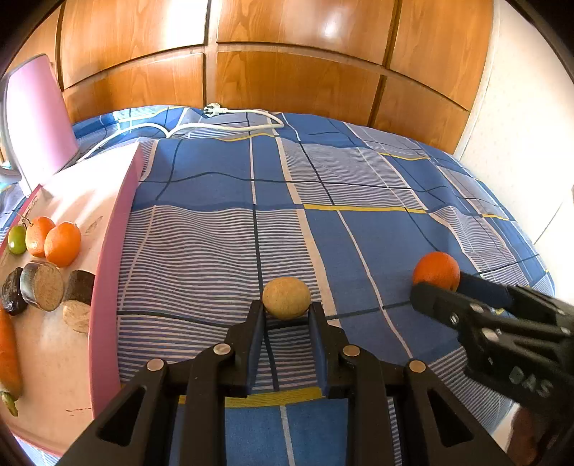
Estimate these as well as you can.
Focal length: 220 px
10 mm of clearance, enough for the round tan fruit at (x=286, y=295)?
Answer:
no
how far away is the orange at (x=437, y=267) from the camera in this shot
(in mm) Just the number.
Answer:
123
